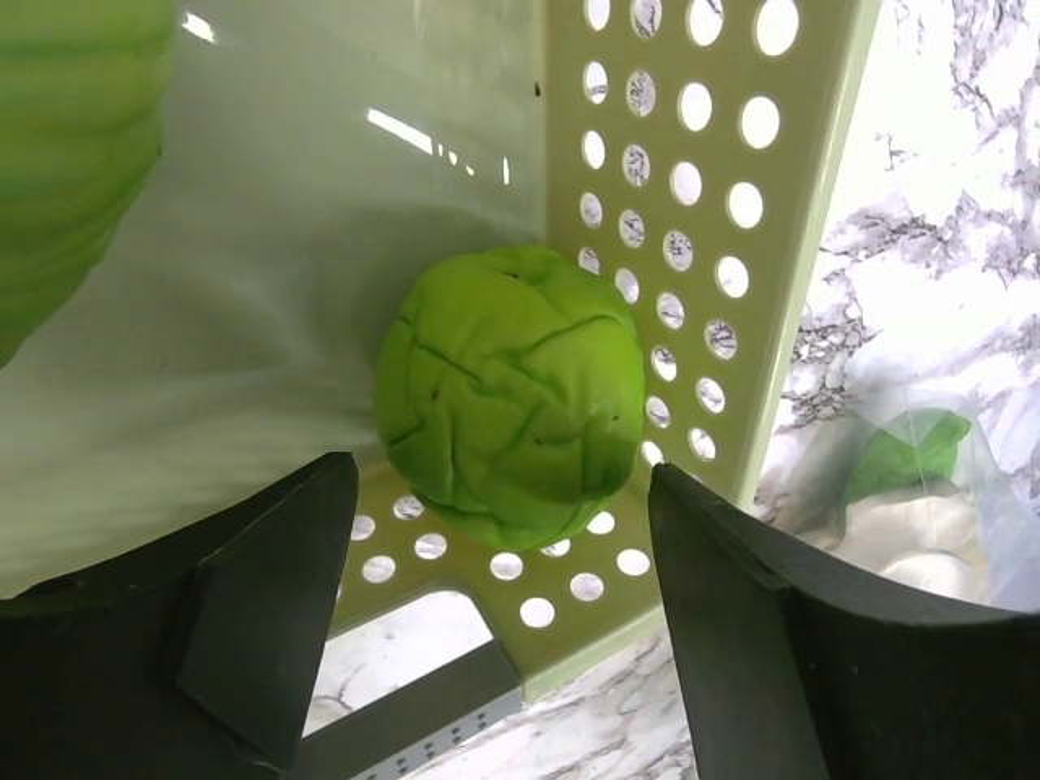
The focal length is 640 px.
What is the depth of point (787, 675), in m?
0.07
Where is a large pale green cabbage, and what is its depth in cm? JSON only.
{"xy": [85, 64], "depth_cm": 6.6}
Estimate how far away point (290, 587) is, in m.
0.11
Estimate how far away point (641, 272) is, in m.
0.15
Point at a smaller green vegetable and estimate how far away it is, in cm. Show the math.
Position in the image: (894, 463)
Edges: (895, 418), (913, 484)
Apparent span = sqrt((913 - 895)**2 + (484 - 418)**2) = 68 px
Real span ~ 3.4 cm
Distance = focal length * real span / apparent span = 640 * 3.4 / 68 = 32.0 cm
